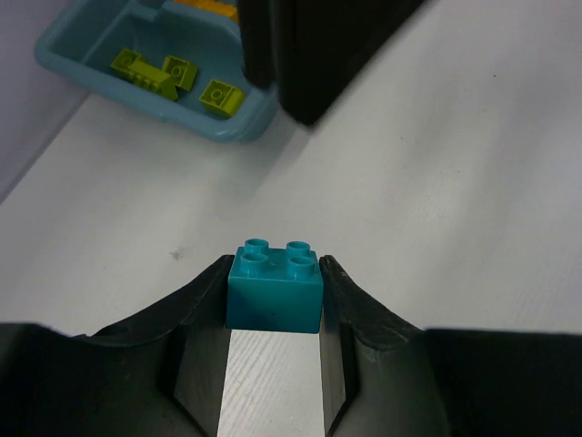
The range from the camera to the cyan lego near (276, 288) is 0.111 metres.
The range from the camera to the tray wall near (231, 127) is 0.311 metres.
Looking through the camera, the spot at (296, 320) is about 0.114 metres away.
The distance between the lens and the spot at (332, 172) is 0.382 metres.
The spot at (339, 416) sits 0.073 metres from the camera.
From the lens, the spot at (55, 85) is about 0.465 metres away.
